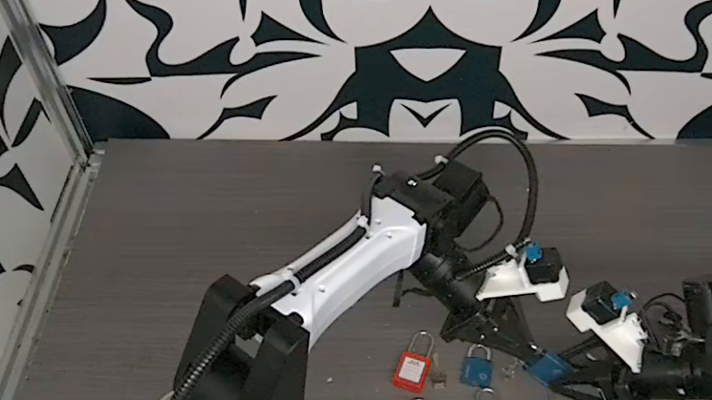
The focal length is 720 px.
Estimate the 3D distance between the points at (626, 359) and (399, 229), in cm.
27.1
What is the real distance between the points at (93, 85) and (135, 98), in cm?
6.8
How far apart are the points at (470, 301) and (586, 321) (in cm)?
12.2
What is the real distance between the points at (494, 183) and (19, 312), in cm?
77.5
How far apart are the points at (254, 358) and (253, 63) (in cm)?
71.8
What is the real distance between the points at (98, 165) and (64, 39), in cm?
22.0
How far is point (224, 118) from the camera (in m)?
1.252
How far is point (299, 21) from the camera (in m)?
1.109
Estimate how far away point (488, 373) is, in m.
0.969
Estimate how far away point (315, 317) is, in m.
0.592
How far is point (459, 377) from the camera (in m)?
0.967
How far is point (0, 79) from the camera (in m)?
1.051
